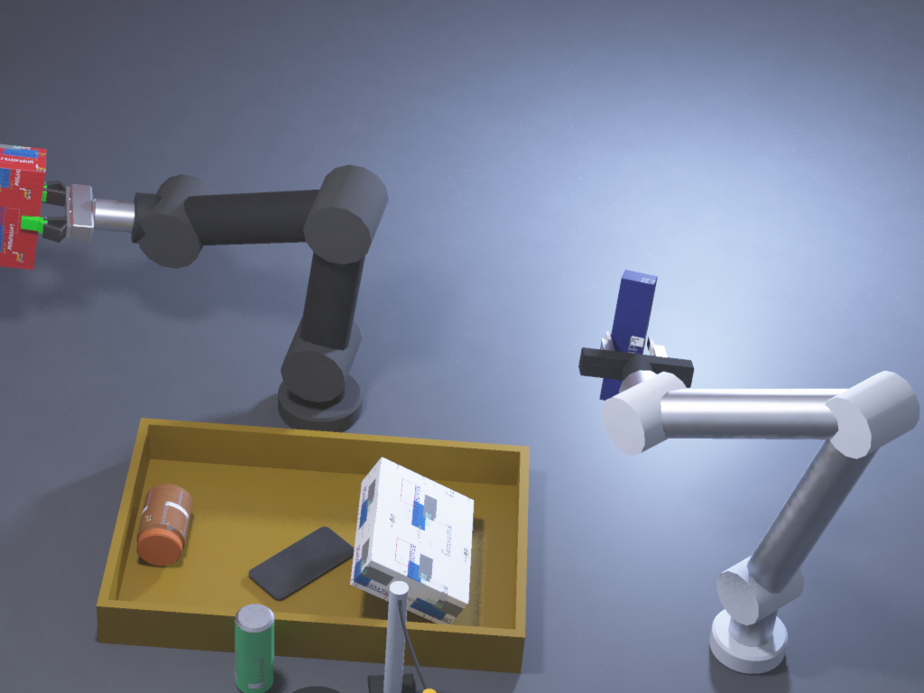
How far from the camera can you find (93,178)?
3.903 m

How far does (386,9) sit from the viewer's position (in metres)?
4.433

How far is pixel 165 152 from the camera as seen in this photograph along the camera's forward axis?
3982 mm

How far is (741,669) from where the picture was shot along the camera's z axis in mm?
3057

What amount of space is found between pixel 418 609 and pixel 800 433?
662 mm

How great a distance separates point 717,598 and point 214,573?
746mm

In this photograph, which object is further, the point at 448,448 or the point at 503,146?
the point at 503,146

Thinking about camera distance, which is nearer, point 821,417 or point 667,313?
point 821,417

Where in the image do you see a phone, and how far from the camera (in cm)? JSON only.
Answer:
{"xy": [301, 563], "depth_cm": 316.2}

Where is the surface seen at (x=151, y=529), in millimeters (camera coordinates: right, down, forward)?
(-453, 266, 3116)

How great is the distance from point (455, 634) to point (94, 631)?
518 millimetres

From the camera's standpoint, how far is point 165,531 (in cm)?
311.4

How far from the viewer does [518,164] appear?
13.200 ft

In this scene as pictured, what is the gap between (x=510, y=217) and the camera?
3892 mm

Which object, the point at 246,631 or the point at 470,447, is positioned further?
the point at 470,447

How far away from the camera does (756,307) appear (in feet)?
12.238

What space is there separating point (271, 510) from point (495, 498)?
1.139 feet

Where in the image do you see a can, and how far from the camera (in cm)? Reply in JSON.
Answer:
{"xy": [254, 648], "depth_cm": 290.9}

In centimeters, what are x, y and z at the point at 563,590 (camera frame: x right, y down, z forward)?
(15.0, 36.2, 316.9)
